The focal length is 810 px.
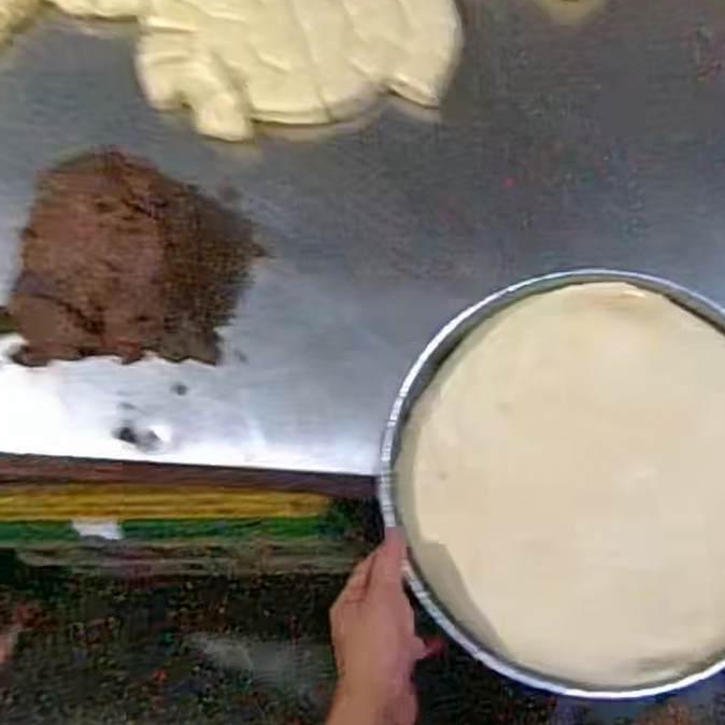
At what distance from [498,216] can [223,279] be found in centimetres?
25.2

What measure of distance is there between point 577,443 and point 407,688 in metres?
0.23

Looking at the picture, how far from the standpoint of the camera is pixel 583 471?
61.3 centimetres

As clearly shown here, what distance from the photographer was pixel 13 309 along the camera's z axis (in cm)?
77.4

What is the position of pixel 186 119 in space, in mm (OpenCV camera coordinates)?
(-158, -230, 840)

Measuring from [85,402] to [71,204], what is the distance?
0.17 metres

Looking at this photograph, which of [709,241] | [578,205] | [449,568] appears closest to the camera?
[449,568]

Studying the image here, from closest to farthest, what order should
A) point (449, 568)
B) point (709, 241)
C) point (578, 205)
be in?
1. point (449, 568)
2. point (709, 241)
3. point (578, 205)

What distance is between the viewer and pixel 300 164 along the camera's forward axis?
0.81 metres

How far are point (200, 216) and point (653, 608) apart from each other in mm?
494

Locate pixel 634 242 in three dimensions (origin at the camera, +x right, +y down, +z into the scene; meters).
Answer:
(0.244, -0.106, 0.694)

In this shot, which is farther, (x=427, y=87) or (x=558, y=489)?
(x=427, y=87)

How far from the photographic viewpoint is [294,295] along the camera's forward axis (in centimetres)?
74.5

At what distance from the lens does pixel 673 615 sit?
21.91 inches

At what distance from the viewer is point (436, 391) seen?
2.133 feet

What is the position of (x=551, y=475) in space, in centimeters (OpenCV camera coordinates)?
(15.1, 9.0, 61.8)

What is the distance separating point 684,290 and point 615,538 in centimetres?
20.9

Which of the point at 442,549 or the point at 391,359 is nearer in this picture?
the point at 442,549

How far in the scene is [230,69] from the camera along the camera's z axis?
2.778 feet

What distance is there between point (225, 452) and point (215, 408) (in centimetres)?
3.8

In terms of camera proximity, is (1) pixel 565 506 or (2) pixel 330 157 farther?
(2) pixel 330 157

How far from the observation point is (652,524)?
0.58 metres

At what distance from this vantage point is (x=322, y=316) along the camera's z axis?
735 millimetres
